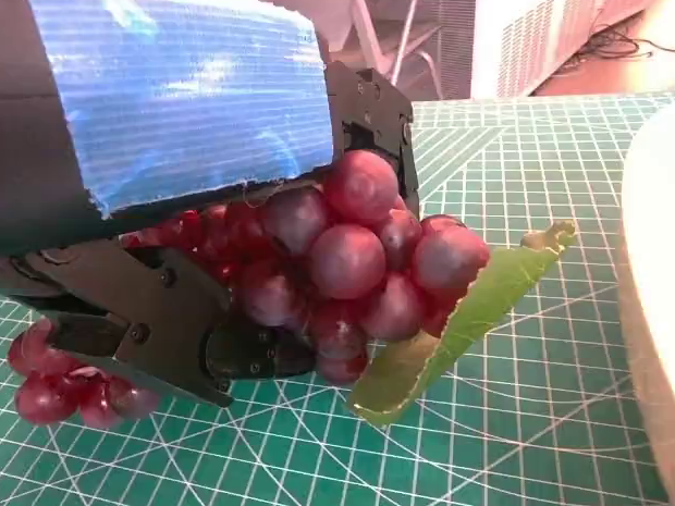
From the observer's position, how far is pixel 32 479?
136mm

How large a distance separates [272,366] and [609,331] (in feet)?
0.387

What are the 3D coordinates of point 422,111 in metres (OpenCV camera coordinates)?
(0.062, -0.103, 0.311)

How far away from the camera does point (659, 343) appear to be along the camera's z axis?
0.082m

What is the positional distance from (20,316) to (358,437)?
0.172 m

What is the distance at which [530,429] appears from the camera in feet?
0.411

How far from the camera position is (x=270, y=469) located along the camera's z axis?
12.7 cm

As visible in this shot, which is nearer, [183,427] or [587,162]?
[183,427]

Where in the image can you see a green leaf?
(456, 320)

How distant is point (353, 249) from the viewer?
0.092 meters

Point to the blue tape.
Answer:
[185,96]

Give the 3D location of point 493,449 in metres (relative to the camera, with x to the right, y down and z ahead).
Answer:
(0.045, 0.057, 0.122)

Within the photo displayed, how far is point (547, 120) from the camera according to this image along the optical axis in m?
0.273

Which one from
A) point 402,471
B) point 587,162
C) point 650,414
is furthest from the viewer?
point 587,162

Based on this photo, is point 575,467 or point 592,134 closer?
point 575,467

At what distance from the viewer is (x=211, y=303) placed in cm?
9.4

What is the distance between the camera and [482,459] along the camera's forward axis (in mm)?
121

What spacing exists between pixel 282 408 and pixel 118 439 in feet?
0.186

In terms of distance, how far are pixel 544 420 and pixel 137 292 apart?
0.388 ft
